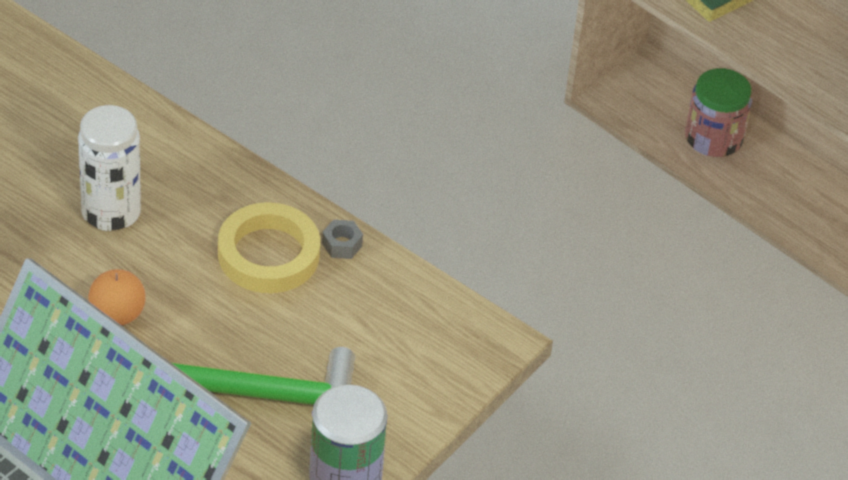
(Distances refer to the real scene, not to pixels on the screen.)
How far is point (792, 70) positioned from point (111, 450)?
56.64 inches

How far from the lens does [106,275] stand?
2964 millimetres

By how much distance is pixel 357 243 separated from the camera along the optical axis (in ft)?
10.054

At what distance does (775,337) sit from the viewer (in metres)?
3.936

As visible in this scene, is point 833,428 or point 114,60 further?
point 114,60

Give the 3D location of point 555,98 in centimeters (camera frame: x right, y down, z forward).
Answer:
(19.7, -21.2, 422.0)

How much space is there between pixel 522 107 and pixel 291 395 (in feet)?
4.480

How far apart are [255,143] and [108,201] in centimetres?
109.6

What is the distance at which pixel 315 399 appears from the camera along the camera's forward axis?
2.917 meters

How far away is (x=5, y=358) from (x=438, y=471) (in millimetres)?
1018

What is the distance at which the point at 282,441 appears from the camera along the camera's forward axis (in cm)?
289.9

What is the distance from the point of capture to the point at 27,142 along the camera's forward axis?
10.351 feet

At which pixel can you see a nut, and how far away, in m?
[340,246], 3.055 m

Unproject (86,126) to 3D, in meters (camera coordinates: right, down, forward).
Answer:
(-0.357, -0.120, 2.985)

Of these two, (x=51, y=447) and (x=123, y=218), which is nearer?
(x=51, y=447)

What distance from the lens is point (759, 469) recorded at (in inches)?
148.83

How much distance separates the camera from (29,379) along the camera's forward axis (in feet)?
9.292

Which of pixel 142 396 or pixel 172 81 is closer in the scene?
pixel 142 396
